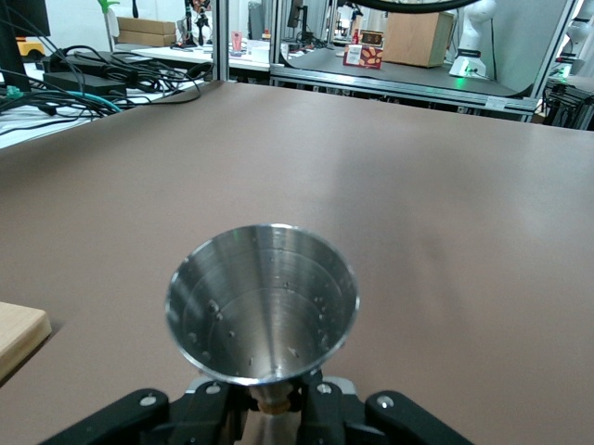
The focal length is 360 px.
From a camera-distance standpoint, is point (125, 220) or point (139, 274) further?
point (125, 220)

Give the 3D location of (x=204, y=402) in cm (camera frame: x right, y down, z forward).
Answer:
(-2.9, 5.4, 11.0)

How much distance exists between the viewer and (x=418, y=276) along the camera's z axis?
1.065 ft

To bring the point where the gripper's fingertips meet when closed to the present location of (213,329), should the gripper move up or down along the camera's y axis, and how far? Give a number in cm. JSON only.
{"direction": "up", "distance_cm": 2.8}

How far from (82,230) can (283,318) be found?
289mm

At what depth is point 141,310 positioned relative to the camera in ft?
0.84

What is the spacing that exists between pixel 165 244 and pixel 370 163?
368 mm

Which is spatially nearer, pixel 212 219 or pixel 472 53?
pixel 212 219

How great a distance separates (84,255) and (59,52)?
0.83 m

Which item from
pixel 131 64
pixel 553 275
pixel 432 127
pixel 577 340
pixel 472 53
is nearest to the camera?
pixel 577 340

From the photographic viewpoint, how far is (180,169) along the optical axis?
1.608 ft

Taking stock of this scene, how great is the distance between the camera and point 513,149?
0.75 metres

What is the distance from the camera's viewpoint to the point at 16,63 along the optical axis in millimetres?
706

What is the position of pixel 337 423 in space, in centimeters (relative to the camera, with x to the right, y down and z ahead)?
(1.0, 5.2, 9.5)

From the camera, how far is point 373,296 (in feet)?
0.97

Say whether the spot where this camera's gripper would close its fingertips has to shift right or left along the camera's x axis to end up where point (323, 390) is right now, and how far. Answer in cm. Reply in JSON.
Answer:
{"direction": "right", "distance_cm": 1.8}

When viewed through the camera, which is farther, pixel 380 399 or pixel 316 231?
pixel 316 231

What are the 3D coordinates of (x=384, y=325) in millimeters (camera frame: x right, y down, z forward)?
(63, 74, 266)

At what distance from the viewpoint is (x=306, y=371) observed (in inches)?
3.99

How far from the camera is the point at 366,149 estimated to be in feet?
2.14

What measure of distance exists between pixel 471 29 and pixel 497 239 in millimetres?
2142

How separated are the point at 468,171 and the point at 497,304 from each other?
350 millimetres

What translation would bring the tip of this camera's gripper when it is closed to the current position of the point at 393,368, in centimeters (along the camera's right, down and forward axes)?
(7.1, 3.0, 6.9)

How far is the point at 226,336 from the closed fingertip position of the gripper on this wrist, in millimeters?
49

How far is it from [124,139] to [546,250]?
0.61 metres

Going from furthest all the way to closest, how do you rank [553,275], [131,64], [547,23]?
[547,23] → [131,64] → [553,275]

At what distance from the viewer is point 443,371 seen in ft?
0.77
